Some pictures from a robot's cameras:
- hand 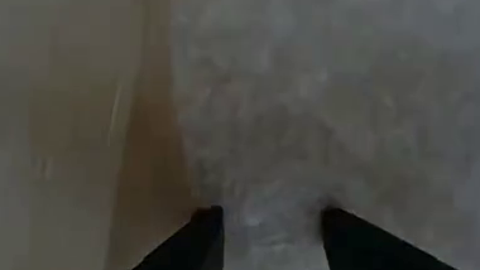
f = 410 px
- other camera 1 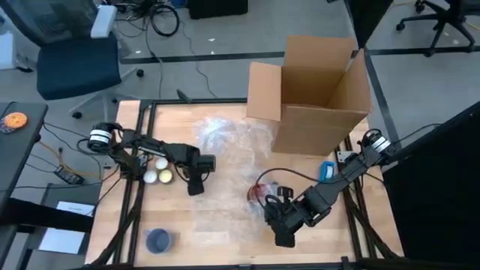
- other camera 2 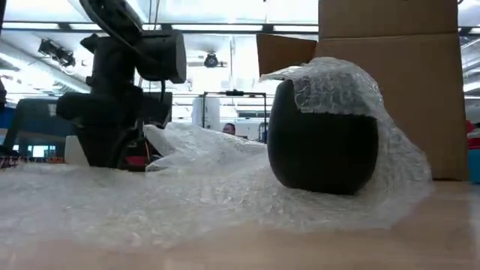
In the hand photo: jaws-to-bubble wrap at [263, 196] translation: 3 millimeters to the left / 11 millimeters up / 5 millimeters back
